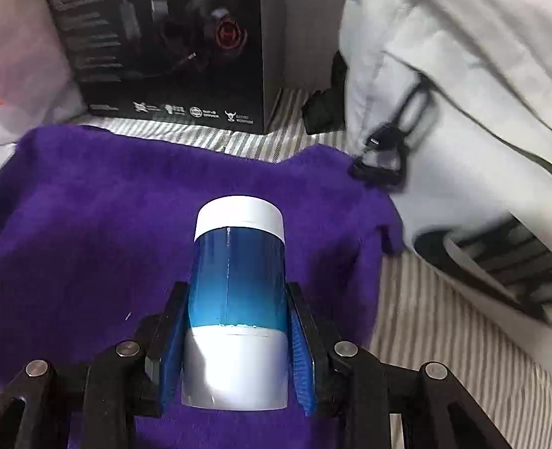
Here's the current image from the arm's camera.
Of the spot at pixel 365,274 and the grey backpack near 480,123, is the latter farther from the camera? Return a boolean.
false
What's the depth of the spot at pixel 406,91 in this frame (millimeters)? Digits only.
133
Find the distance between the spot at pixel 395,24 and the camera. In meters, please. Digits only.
0.122
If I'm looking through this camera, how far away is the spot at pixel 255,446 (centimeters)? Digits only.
13.5
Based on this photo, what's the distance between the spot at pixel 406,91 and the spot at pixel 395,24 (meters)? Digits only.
0.035
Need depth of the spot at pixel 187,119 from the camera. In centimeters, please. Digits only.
27.6
